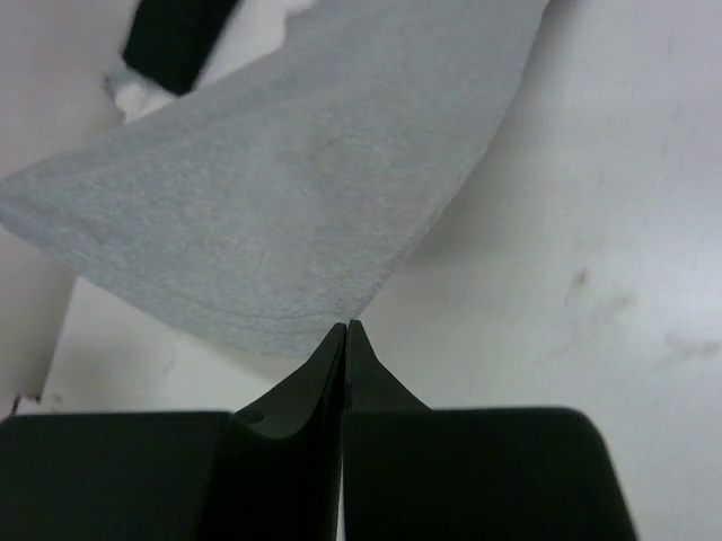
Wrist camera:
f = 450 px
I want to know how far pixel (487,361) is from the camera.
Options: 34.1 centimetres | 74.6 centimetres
34.1 centimetres
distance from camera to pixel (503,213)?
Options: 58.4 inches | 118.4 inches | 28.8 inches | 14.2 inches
14.2 inches
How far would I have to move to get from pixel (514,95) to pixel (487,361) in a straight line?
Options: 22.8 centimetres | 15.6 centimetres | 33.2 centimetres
22.8 centimetres
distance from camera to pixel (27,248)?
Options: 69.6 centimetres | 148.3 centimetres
69.6 centimetres
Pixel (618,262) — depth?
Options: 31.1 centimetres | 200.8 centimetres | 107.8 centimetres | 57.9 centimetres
31.1 centimetres
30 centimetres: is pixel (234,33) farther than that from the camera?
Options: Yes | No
Yes
